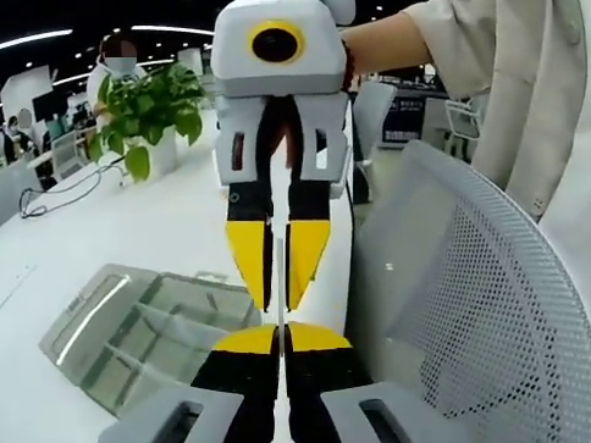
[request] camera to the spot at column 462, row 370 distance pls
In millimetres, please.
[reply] approx. 124 millimetres
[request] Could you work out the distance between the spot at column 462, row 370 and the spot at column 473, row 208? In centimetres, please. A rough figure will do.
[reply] approx. 12 centimetres
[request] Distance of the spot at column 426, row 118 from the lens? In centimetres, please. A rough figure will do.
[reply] approx. 232 centimetres
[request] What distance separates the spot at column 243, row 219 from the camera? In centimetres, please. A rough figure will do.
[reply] approx. 13 centimetres
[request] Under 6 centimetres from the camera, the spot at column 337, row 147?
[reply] no
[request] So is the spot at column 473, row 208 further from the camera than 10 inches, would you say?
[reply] no
